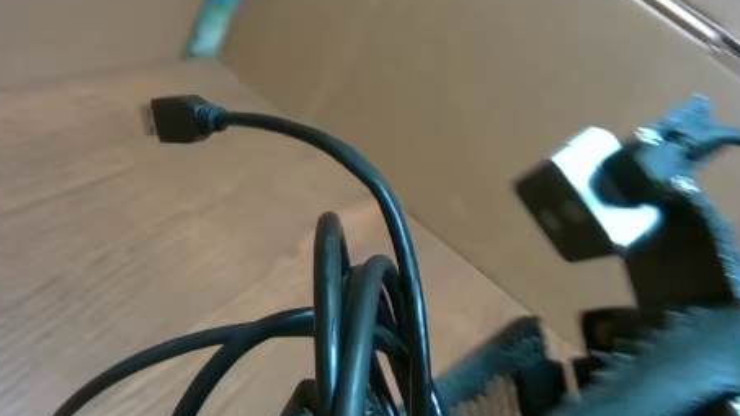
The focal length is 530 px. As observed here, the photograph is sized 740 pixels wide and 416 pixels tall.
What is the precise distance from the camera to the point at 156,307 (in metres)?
0.500

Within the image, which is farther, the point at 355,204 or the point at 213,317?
the point at 355,204

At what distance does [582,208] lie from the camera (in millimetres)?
185

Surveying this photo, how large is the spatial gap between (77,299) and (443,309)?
0.460 m

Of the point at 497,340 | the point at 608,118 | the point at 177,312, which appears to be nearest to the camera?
the point at 497,340

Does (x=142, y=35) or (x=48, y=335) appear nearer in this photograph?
(x=48, y=335)

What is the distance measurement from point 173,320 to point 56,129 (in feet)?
0.932

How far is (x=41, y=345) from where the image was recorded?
1.366 feet

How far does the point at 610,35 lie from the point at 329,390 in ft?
2.309

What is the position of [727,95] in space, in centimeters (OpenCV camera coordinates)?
(42.0, -13.2, 64.2)

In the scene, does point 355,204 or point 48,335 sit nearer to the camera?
point 48,335

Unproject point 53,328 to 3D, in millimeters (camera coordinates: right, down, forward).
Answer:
(-268, 102, 432)

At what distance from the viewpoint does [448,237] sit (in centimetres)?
85.9

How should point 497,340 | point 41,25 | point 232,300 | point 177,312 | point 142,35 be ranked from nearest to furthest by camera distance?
point 497,340 < point 177,312 < point 232,300 < point 41,25 < point 142,35

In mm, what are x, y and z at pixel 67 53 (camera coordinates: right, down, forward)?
(-380, -195, 651)

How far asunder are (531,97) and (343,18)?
29.8 centimetres

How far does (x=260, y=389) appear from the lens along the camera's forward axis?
495mm

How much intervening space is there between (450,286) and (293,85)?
0.411 metres

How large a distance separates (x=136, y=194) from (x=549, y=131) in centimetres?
53.8

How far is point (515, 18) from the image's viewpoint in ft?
2.311

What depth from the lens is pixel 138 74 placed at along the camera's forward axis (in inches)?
30.05

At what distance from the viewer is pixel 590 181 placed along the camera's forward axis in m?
0.182

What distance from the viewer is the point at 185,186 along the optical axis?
64.4cm
